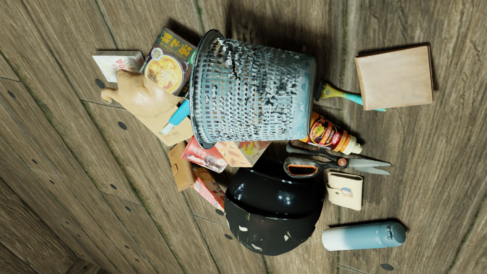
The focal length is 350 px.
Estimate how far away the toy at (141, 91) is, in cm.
84.7
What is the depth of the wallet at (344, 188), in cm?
85.7
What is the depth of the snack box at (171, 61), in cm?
75.2
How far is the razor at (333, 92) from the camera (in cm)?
65.9
